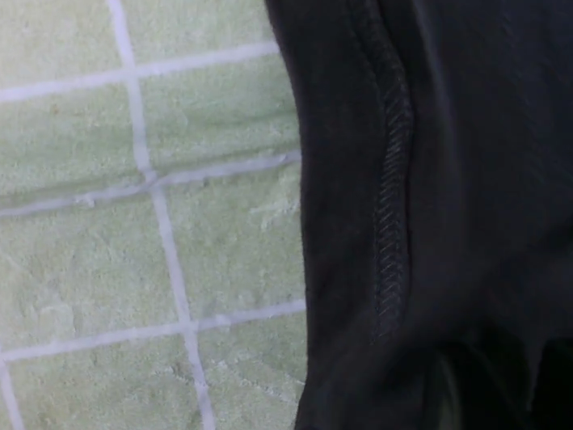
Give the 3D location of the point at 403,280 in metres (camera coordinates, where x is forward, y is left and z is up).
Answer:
(0.171, -0.027, -0.015)

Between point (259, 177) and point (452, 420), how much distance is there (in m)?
0.085

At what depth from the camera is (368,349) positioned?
176mm

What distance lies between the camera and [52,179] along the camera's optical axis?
6.30 inches

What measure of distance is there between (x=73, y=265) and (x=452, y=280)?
89 millimetres

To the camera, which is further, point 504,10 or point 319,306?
point 319,306

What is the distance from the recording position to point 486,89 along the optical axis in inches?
6.23

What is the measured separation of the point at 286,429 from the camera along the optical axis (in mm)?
193

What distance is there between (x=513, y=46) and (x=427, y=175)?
0.032 meters

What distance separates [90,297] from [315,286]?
0.055 m

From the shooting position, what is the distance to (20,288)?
0.571ft

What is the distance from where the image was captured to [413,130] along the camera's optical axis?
0.532 feet

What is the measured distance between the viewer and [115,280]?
17.6 cm

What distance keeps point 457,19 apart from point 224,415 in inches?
4.39

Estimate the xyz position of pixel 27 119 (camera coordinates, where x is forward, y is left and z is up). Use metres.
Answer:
(0.160, 0.058, 0.022)

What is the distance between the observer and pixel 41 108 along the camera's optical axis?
160 mm

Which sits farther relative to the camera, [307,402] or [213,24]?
[307,402]

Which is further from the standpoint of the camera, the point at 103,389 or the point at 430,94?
the point at 103,389

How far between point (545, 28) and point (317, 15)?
0.047 metres

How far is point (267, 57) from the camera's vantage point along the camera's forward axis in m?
0.162

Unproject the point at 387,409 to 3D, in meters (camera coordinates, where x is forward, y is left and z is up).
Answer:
(0.180, -0.024, -0.047)
